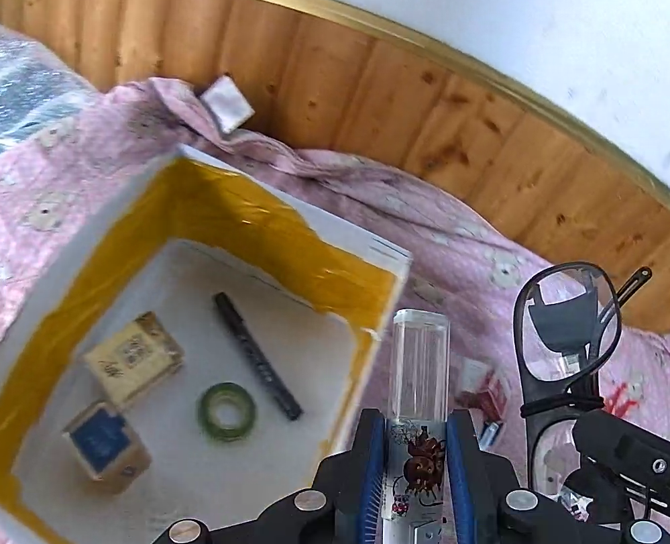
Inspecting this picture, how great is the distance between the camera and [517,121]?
418 millimetres

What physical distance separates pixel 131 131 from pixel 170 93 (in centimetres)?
7.1

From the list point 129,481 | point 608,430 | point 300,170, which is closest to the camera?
point 608,430

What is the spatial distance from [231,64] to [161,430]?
0.423 meters

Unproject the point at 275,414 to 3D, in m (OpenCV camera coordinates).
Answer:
(-0.054, 0.119, 0.334)

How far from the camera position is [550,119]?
400mm

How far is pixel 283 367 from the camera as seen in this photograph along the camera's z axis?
14.32 inches

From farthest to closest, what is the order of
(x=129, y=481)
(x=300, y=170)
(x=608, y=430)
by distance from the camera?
(x=300, y=170)
(x=129, y=481)
(x=608, y=430)

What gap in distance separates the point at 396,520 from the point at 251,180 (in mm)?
281

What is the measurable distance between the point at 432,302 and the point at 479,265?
89 mm

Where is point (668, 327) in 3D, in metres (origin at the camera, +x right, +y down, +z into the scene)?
(0.560, 0.083, 0.527)

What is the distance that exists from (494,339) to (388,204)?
0.210 m

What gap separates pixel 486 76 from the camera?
0.395 m

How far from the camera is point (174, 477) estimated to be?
0.909ft

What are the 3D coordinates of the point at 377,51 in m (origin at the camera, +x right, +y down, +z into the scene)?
(0.037, -0.248, 0.415)

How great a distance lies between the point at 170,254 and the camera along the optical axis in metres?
0.393

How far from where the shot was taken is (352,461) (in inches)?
3.64

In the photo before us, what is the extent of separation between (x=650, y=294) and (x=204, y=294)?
0.620 metres

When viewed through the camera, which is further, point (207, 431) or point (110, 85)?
point (110, 85)

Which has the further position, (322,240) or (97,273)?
(322,240)

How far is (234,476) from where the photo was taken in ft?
0.956

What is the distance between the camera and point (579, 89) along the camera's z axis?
368mm

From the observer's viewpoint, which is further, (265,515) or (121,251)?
(121,251)
